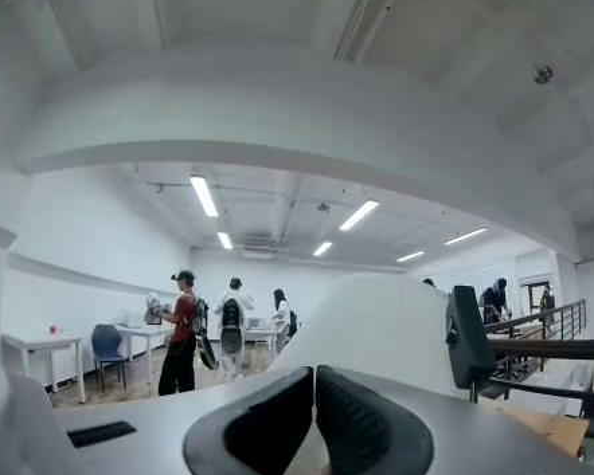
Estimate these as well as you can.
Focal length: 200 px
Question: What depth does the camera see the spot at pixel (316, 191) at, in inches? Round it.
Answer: around 167 in

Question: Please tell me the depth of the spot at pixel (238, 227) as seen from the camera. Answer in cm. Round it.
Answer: around 594 cm

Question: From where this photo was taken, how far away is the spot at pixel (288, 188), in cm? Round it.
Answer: around 407 cm

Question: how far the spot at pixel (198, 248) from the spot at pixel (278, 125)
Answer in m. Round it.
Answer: around 5.81 m

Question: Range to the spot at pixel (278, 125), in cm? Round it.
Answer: around 138 cm

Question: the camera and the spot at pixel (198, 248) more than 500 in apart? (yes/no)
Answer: no

